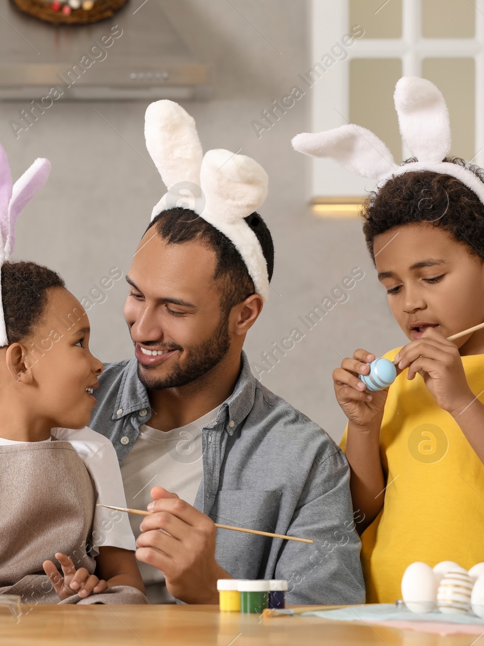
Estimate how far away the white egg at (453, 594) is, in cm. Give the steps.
Edge pixels: (455, 569), (455, 613)
True size ~ 4.7 cm
Size in the image = 613 - 569 = 44 px
Focal length ~ 2680 px
Depth = focal length * true size / size in the image = 2680 * 4.7 / 44 = 286.3 cm
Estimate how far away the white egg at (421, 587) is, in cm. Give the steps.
Edge pixels: (418, 561), (418, 613)
True size ~ 5.6 cm
Size in the image = 613 - 561 = 52 px
Depth = focal length * true size / size in the image = 2680 * 5.6 / 52 = 288.6 cm
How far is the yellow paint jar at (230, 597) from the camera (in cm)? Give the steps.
Edge pixels: (227, 578), (231, 611)
True size ~ 3.6 cm
Size in the image = sqrt((231 - 227)**2 + (611 - 578)**2) = 33 px
Depth = focal length * true size / size in the image = 2680 * 3.6 / 33 = 292.4 cm
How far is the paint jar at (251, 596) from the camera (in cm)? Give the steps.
Edge pixels: (253, 579), (253, 613)
True size ~ 3.6 cm
Size in the image = 613 - 579 = 34 px
Depth = focal length * true size / size in the image = 2680 * 3.6 / 34 = 283.8 cm
